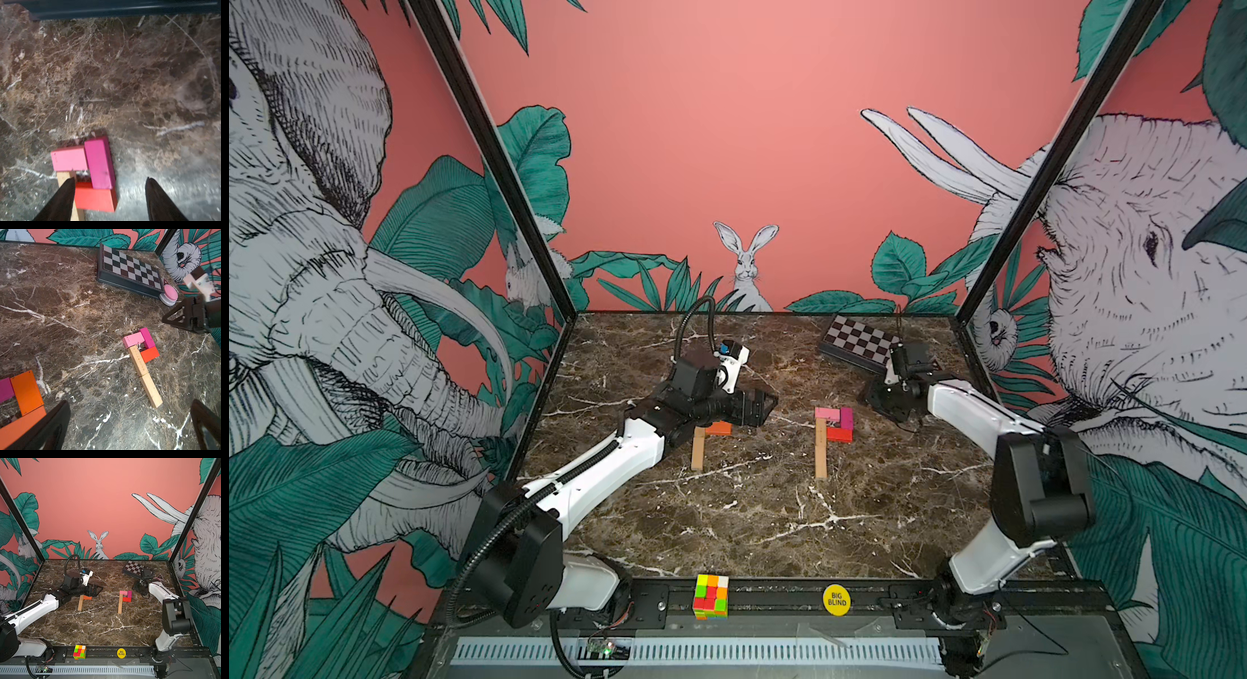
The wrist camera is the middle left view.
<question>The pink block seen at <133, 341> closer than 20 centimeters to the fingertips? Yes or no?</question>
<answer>No.</answer>
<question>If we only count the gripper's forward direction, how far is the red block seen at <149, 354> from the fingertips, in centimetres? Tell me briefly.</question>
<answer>22.6 centimeters or so.</answer>
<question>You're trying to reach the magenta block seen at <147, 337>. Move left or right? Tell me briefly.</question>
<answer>I'm going with right.</answer>
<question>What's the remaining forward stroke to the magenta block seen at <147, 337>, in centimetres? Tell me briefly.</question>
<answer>26.6 centimeters ahead.</answer>
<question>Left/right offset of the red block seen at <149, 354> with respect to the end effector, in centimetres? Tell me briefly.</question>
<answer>That's 5.7 centimeters to the right.</answer>
